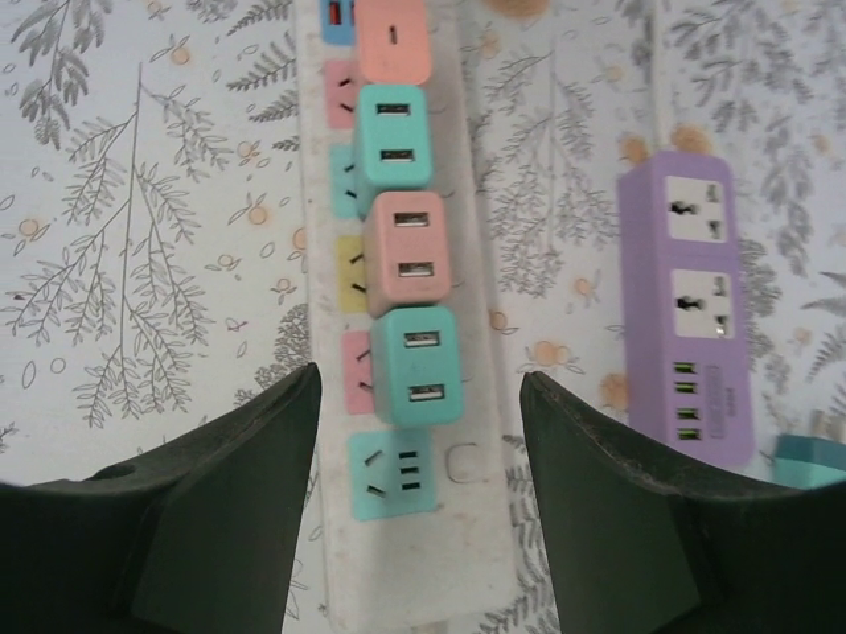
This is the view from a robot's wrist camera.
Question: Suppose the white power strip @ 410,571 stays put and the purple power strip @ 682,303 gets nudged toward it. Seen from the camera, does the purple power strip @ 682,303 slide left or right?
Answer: left

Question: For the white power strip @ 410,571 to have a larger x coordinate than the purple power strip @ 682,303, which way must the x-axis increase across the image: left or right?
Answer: left

